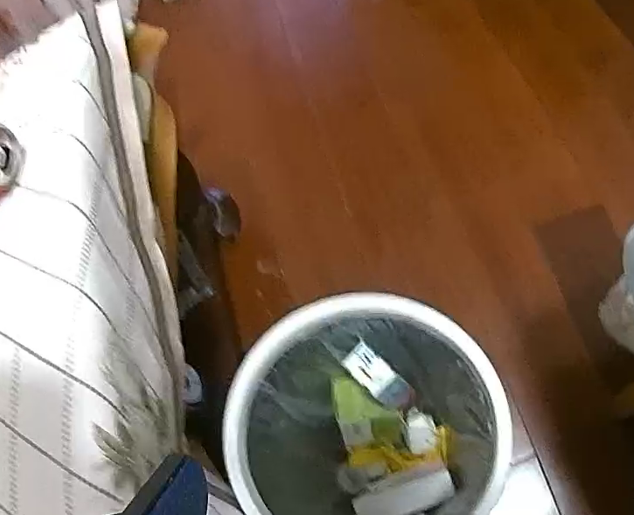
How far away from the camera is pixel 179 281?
29.19 inches

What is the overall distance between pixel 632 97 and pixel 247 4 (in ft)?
2.66

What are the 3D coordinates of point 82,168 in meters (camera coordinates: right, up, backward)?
(-0.198, 0.076, -0.420)

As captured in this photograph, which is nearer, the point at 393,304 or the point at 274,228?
the point at 393,304

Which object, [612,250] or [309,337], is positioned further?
[612,250]

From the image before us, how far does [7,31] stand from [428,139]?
1.01 meters

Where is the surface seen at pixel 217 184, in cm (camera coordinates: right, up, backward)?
(-17.3, 12.6, -91.5)

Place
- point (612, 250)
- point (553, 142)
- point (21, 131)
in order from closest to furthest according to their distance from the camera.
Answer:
1. point (21, 131)
2. point (612, 250)
3. point (553, 142)

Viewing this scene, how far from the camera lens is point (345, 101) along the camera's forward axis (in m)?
0.92

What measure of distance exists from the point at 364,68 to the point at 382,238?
1.131 feet

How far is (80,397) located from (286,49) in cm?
84.4

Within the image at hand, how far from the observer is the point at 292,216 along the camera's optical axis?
850mm

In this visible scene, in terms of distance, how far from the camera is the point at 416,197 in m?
0.81

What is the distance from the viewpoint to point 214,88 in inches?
39.82

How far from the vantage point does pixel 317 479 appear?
56.2 cm

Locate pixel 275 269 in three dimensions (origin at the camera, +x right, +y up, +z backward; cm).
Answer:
(-6.4, -1.8, -82.2)

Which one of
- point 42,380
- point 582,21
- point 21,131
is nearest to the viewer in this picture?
point 42,380

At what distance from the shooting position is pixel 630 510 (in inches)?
21.95

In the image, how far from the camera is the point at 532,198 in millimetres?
762

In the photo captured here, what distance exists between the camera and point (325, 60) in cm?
96.8

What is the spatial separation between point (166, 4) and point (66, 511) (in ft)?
3.92

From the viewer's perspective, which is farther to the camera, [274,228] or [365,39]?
[365,39]

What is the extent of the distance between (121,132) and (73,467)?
0.32 m
